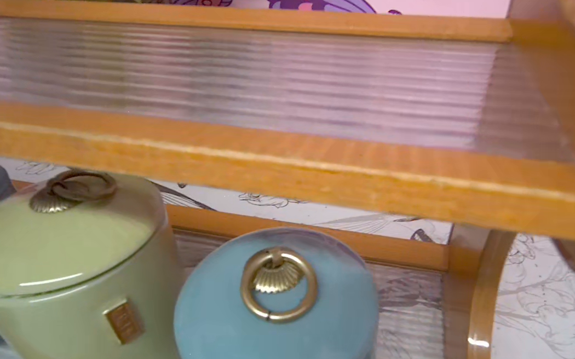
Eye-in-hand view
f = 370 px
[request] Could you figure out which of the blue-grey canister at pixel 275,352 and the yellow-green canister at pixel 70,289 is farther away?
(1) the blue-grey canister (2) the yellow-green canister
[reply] (2) the yellow-green canister
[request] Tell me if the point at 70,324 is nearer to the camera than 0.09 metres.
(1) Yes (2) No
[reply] (2) No
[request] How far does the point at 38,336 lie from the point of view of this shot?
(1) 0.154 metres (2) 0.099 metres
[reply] (1) 0.154 metres
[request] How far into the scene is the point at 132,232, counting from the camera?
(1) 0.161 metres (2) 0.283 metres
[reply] (1) 0.161 metres
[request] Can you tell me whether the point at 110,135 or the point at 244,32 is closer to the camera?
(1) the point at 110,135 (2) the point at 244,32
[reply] (1) the point at 110,135
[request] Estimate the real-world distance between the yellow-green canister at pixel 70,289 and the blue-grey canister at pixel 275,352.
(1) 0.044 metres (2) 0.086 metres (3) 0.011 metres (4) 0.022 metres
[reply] (2) 0.086 metres
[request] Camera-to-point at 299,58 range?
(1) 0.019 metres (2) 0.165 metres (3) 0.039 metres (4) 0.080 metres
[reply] (2) 0.165 metres
